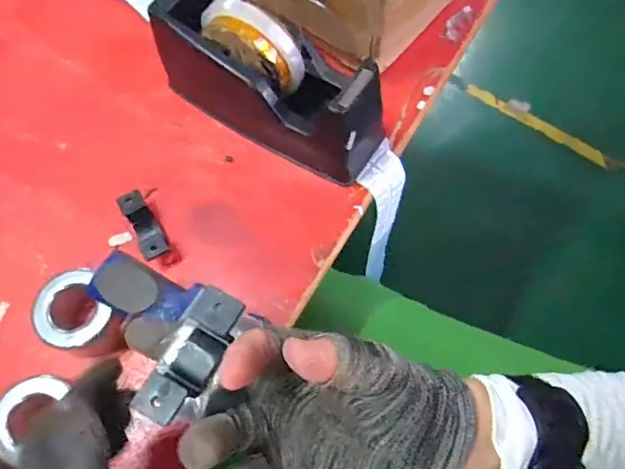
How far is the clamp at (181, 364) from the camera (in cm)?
24.0
